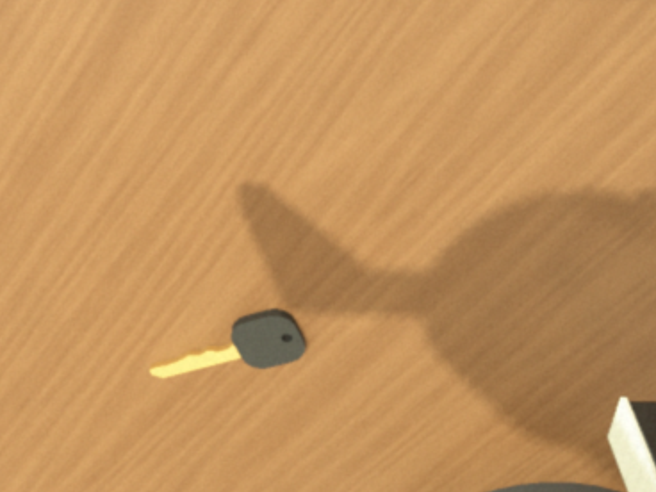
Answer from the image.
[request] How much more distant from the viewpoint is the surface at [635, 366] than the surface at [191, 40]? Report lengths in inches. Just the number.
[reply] 3.3
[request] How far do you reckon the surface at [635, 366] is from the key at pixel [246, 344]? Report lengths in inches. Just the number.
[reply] 5.3
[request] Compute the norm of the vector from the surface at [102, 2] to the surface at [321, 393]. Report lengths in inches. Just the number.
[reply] 6.5
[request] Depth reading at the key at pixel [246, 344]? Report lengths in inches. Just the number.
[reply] 12.1
